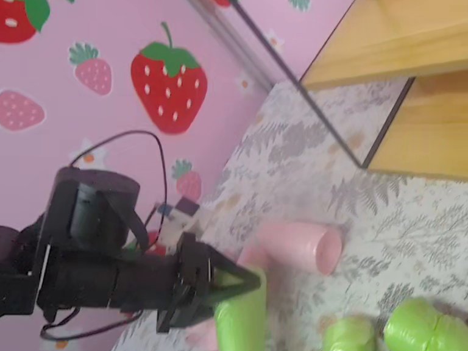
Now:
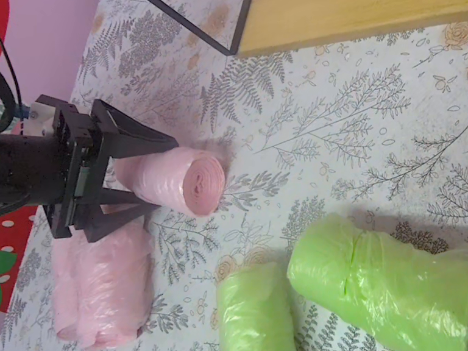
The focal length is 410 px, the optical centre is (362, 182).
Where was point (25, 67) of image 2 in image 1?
[197, 140]
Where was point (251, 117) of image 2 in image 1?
[368, 215]
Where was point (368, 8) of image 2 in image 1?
out of view
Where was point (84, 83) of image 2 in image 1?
[238, 159]
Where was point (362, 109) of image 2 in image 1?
[454, 231]
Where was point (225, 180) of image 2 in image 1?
[340, 255]
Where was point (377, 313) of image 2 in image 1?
out of view
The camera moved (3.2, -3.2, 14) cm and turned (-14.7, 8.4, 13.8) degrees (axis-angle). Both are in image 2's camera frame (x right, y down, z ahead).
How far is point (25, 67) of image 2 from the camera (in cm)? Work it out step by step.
Match in image 1: (197, 140)
Lens distortion: small, but non-square pixels can throw off triangulation
Depth ≈ 70.4 cm
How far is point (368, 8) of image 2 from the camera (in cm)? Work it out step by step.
Match in image 1: out of view, so can't triangulate
Depth ≈ 36.3 cm
